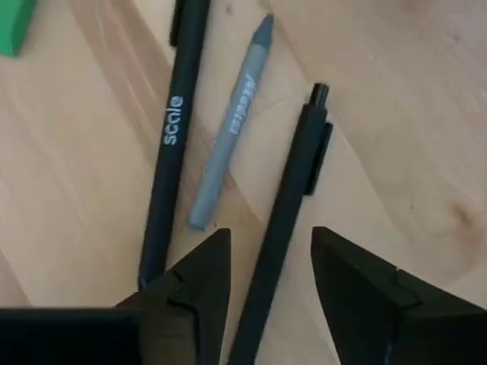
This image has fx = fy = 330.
Input: Moving the clip at <321, 157> away from the photo's centre by pulling: which side is the puller on, right or left?
Output: right
Input: An arrow drawn on the photo from the green eraser at <0, 23> to the short grey crayon at <232, 121> points which way horizontally, left or right?
Output: right
Input: If this photo were flipped top-to-bottom, would the black pen at <293, 193> appear to the left or right of the green eraser at <0, 23>?
Output: right
Input: If the image is revealed gradually from the bottom up, which of the green eraser at <0, 23> or the short grey crayon at <232, 121> appears last?
Output: the green eraser
Input: If I stand where the camera is, which way do I move my hand to go from the short grey crayon at <232, 121> to the clip at <321, 157>, left or right?
Output: right
Input: Which of the short grey crayon at <232, 121> or the green eraser at <0, 23> survives longer if the picture is cropped upward from its bottom?
Output: the green eraser
